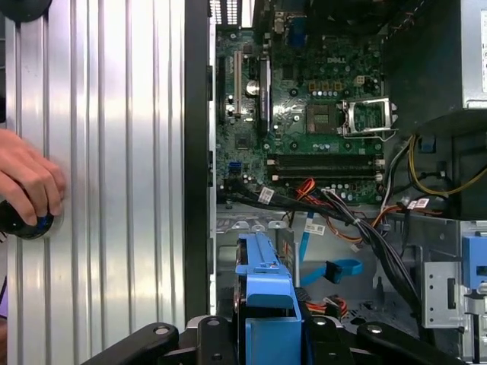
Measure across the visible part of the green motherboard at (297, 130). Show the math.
Real size: about 20.3 cm
Opposite edges: (294, 188), (302, 44)
Size in pixels = sqrt((302 - 294)^2 + (188 - 44)^2) = 144 px
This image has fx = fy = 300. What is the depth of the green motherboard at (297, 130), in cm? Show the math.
Depth = focal length * real size / size in pixels = 300 * 20.3 / 144 = 42.3 cm
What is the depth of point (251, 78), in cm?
41.6
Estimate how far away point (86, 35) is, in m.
0.435
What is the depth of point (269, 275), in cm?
12.5
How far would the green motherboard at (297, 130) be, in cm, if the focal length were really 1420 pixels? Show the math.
Depth = focal length * real size / size in pixels = 1420 * 20.3 / 144 = 200.2 cm
